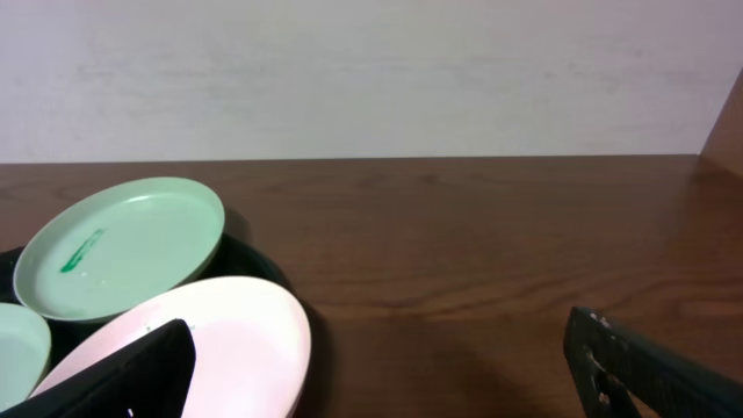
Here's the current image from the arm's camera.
how far in front of the tool tip is the pale mint plate at (130, 243), along the approach
(in cm) Round it.
=> 26 cm
is the pale mint plate at (130, 243) left of the jaws
=> yes
